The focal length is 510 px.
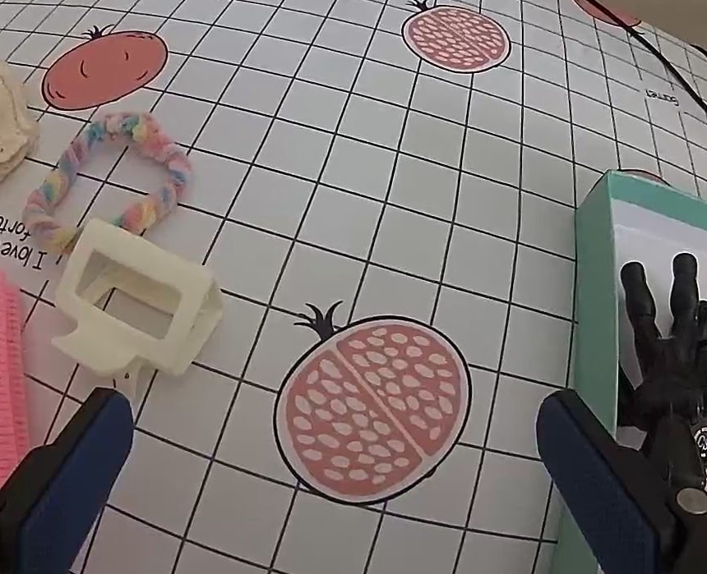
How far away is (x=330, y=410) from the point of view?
168 mm

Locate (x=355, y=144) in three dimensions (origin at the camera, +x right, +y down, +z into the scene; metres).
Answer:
(0.001, -0.063, 0.218)

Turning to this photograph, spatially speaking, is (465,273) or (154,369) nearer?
(154,369)

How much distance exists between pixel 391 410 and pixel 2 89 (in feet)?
0.722

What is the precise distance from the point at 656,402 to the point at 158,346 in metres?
0.160

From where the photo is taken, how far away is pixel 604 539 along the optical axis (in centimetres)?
7.7

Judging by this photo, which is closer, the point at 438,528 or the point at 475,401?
the point at 438,528

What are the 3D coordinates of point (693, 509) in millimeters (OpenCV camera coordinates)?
(58, 39, 65)

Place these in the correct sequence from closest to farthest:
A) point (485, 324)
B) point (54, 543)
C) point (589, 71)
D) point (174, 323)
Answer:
point (54, 543) < point (174, 323) < point (485, 324) < point (589, 71)

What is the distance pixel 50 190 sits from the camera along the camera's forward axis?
18.0 cm

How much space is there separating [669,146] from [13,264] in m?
0.346

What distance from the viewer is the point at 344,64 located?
0.242 meters

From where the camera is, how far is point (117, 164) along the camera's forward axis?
0.200m

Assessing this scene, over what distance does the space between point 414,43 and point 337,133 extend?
0.085m

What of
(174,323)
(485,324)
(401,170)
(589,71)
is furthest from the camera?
(589,71)

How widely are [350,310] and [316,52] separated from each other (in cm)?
14.4

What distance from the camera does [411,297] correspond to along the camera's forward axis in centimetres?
19.0

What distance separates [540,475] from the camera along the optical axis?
0.542ft

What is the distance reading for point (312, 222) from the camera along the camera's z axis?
199mm

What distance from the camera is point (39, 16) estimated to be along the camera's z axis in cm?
24.2

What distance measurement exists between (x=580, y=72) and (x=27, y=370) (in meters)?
0.326

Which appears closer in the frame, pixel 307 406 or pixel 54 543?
pixel 54 543

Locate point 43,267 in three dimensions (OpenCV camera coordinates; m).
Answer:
(-0.124, -0.006, 0.175)
